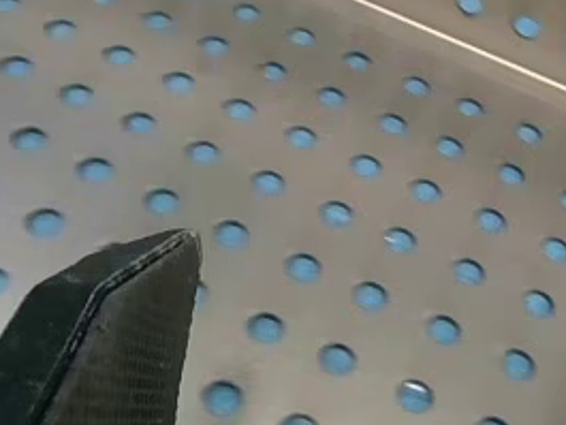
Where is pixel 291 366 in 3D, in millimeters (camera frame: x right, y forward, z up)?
(2, 153, -27)

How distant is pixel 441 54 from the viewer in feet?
0.69

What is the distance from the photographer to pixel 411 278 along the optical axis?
0.17 metres

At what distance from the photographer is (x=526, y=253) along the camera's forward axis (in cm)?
17.4

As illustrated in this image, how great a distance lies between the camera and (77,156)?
0.580 feet

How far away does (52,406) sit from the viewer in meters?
0.07

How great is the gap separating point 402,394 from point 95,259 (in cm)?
7.9

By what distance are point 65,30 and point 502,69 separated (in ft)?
0.35

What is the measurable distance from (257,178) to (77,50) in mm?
53

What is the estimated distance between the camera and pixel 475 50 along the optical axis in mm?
214

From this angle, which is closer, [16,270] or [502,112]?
[16,270]

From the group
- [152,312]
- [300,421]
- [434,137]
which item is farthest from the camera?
[434,137]

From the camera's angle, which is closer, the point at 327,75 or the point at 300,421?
the point at 300,421

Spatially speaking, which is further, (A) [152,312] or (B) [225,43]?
(B) [225,43]

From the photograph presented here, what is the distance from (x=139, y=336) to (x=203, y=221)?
8.6 cm

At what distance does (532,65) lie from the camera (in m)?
0.21

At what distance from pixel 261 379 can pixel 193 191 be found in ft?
0.14

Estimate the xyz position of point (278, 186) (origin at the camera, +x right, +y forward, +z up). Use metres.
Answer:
(0.000, 0.178, 0.006)

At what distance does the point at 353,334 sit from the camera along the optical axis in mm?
158

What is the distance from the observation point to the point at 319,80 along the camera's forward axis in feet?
0.65

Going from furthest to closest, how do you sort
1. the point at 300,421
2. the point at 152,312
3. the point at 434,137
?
the point at 434,137 > the point at 300,421 > the point at 152,312

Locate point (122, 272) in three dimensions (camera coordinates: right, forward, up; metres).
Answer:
(-0.015, 0.086, -0.006)

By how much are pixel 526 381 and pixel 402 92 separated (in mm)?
77
